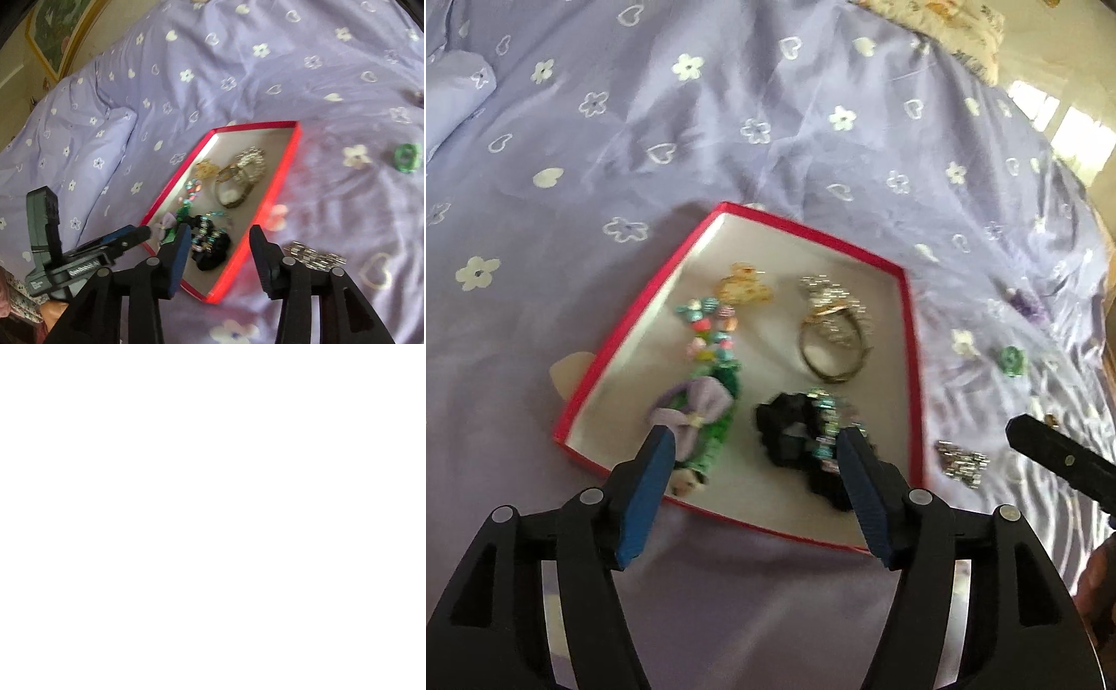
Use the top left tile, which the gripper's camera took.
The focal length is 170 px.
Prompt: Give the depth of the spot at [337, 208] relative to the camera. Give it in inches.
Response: 6.1 inches

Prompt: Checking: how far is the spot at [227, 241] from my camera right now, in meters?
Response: 0.199 meters

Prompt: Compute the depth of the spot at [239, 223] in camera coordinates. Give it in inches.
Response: 8.5 inches

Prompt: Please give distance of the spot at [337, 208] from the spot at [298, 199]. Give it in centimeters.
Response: 5.1 centimeters

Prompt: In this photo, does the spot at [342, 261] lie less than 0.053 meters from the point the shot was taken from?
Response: No

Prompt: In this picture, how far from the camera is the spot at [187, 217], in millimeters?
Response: 243 millimeters

